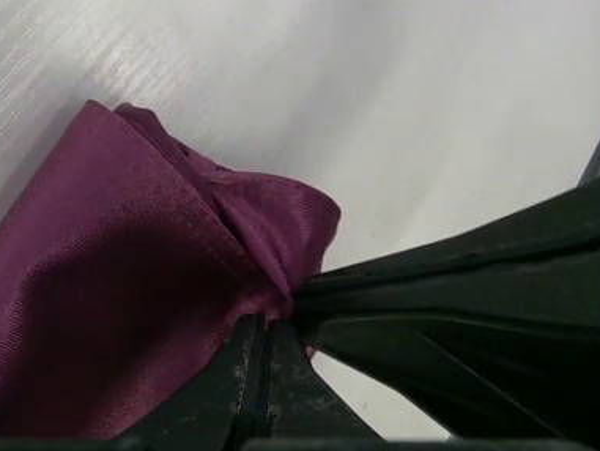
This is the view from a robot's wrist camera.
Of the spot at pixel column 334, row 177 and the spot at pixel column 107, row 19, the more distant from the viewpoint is the spot at pixel column 334, row 177.
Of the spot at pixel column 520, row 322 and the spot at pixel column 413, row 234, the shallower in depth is the spot at pixel column 520, row 322.
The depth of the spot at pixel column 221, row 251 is 14.4 cm.
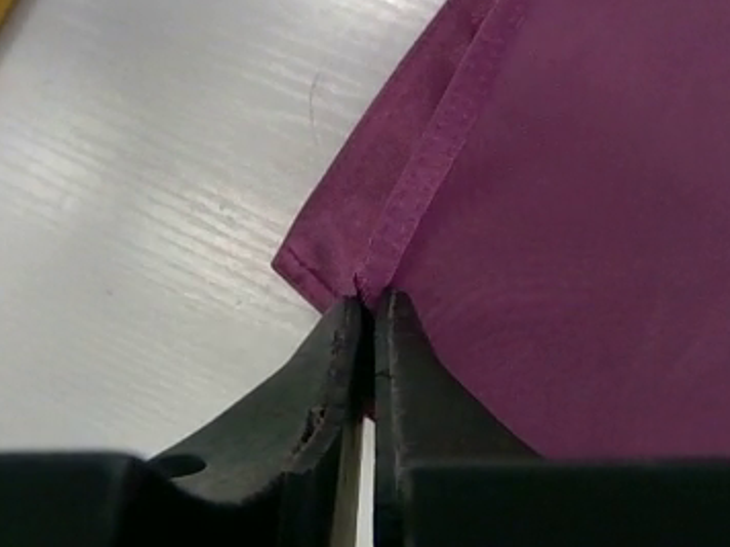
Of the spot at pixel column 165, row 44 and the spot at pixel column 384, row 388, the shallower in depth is the spot at pixel column 384, row 388.
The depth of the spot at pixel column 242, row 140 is 21.3 cm.
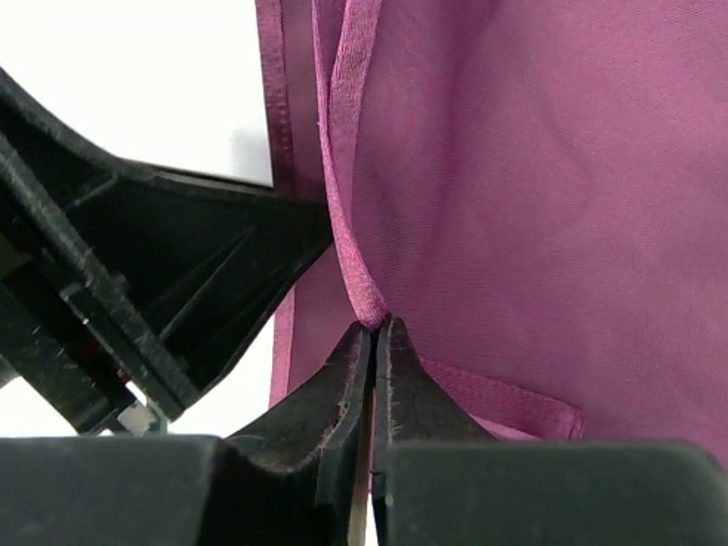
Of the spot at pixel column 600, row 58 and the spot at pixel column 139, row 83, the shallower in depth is the spot at pixel column 600, row 58.
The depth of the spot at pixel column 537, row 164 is 17.7 cm.
